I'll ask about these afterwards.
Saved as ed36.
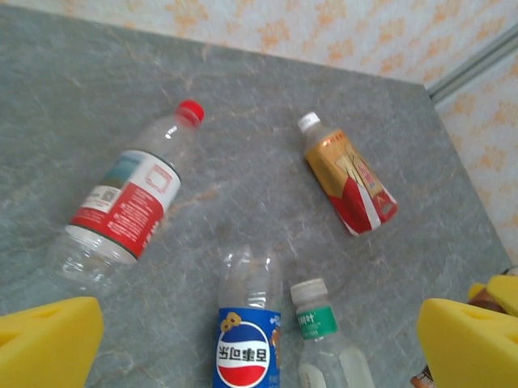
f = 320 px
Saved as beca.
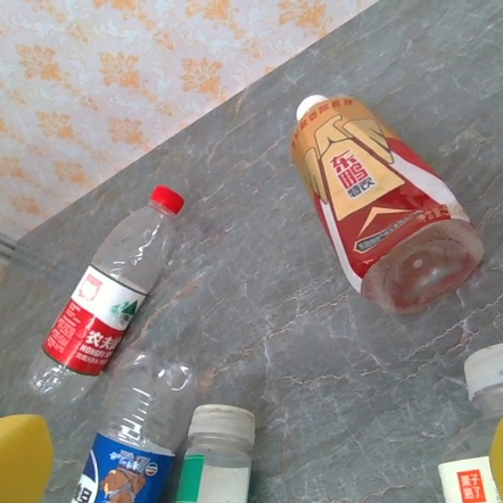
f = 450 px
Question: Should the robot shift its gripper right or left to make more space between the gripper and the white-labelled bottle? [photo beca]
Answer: Right

